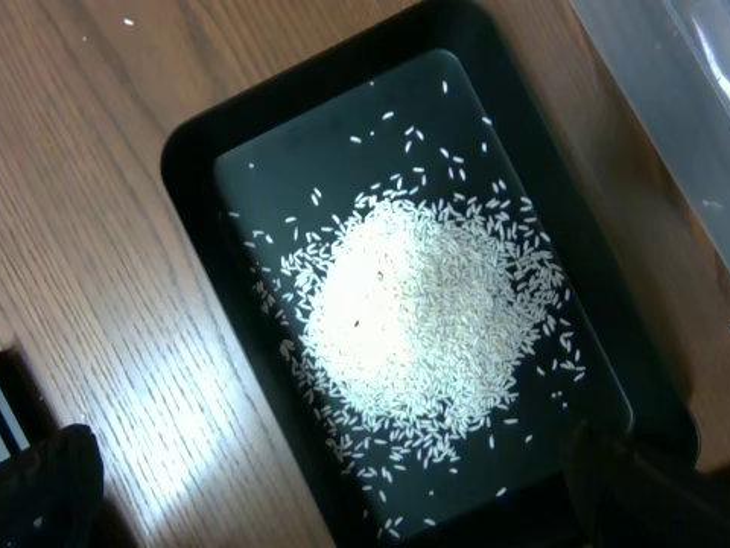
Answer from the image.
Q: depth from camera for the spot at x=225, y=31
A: 11.3 inches from the camera.
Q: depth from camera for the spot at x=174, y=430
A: 11.2 inches from the camera.
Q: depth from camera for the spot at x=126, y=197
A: 11.2 inches from the camera.
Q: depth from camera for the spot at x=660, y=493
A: 2.7 inches from the camera.
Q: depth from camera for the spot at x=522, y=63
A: 11.4 inches from the camera.
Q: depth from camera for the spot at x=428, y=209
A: 11.2 inches from the camera.
